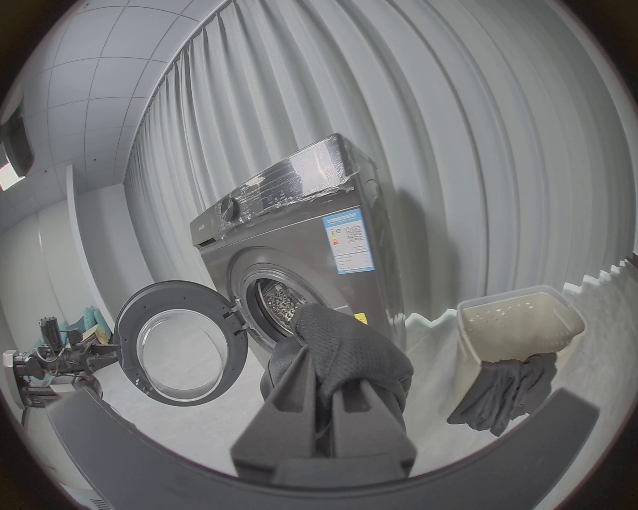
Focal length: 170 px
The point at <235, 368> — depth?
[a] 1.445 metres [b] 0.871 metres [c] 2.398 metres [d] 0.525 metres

d

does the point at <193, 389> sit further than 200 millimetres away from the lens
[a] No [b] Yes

b

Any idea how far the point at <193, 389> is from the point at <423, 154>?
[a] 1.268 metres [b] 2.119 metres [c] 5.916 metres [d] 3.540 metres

a

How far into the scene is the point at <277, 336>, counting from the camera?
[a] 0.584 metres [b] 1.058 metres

a

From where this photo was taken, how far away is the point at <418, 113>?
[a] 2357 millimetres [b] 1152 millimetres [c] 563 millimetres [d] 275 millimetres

c

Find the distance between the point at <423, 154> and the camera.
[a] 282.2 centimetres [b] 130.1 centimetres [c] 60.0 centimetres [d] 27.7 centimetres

c

